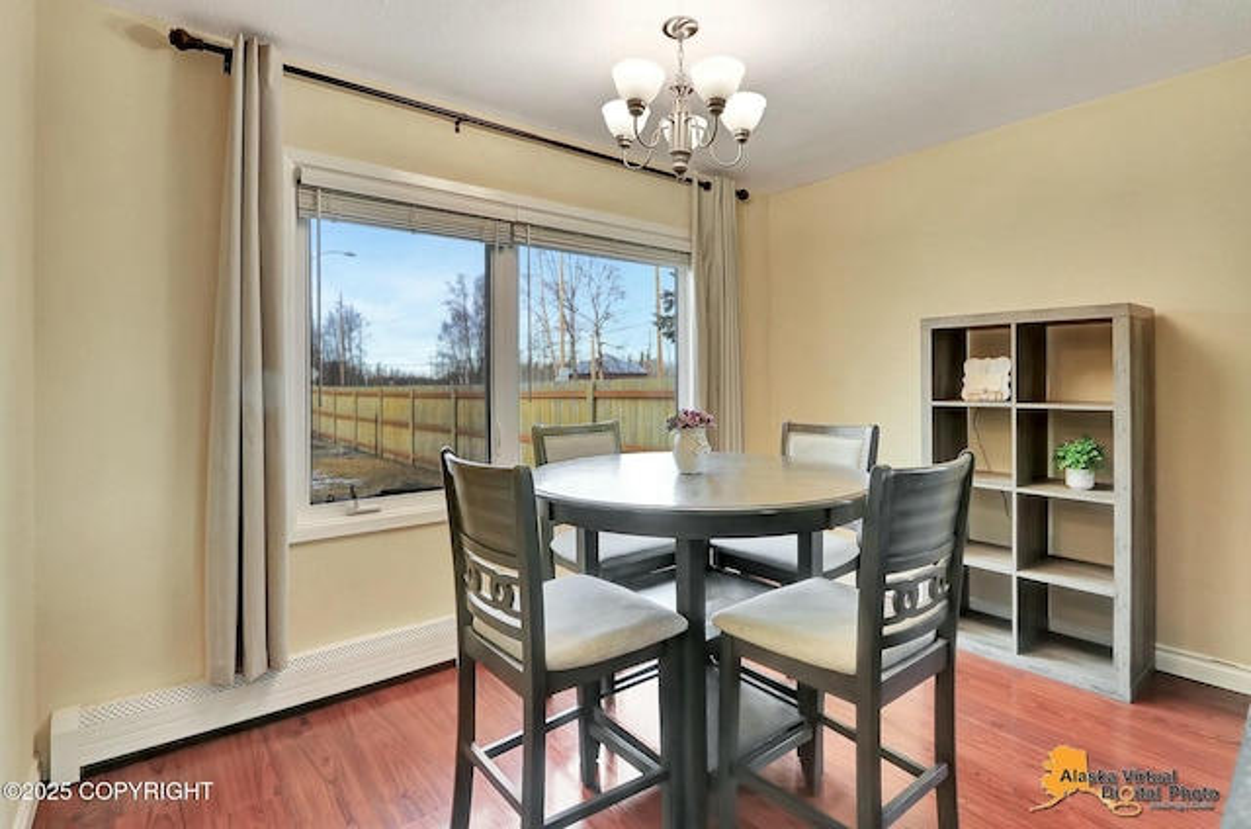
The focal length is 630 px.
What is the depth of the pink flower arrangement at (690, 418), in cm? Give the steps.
Endpoints: (665, 422), (715, 419)
Physical size ≈ 15.5 cm
Size in pixels = √((715 - 665)² + (422 - 419)²) = 50 px
Depth = focal length · physical size / size in pixels = 630 · 15.5 / 50 = 195.3 cm
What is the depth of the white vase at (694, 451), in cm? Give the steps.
Endpoints: (691, 428), (691, 475)
Physical size ≈ 14.8 cm
Size in pixels = 475 - 428 = 47 px
Depth = focal length · physical size / size in pixels = 630 · 14.8 / 47 = 198.4 cm
